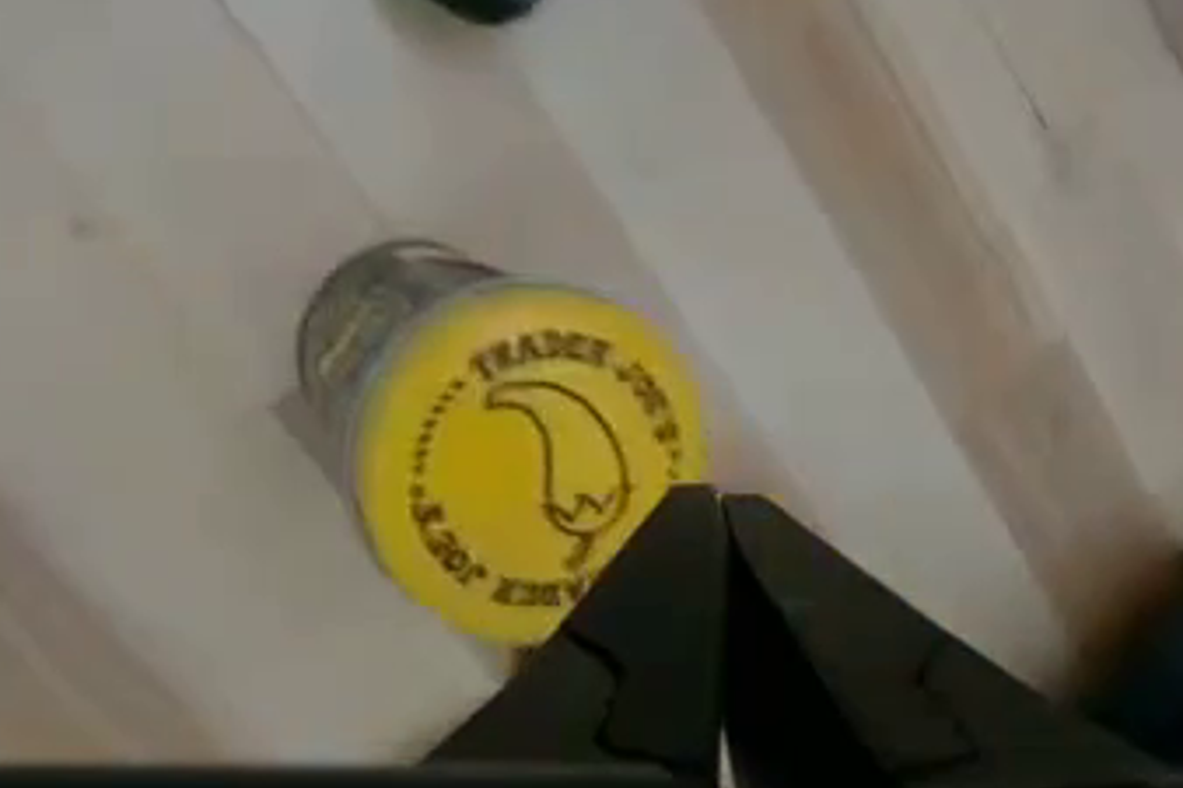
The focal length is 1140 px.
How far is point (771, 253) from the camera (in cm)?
27.8
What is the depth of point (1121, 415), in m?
0.32
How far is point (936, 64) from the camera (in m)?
0.29
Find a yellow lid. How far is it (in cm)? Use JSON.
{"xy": [526, 443], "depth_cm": 14.8}
